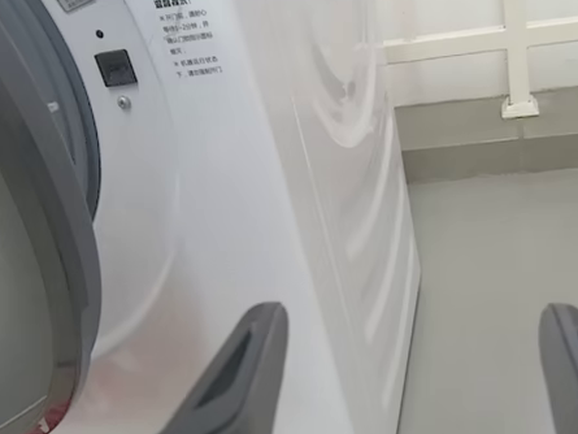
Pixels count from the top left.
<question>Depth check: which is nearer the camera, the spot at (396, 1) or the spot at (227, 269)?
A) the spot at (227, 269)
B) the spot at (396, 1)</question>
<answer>A</answer>
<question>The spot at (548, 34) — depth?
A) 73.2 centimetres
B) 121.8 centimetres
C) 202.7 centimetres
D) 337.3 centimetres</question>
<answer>B</answer>
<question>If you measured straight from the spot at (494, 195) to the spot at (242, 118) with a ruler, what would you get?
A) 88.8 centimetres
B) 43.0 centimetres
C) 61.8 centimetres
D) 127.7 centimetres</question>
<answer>A</answer>
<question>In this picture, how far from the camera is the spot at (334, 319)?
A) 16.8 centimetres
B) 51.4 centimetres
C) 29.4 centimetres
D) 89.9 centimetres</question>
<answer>B</answer>
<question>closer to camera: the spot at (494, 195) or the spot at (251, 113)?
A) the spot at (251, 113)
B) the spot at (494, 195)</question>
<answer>A</answer>
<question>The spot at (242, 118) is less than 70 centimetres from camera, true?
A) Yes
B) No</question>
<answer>A</answer>
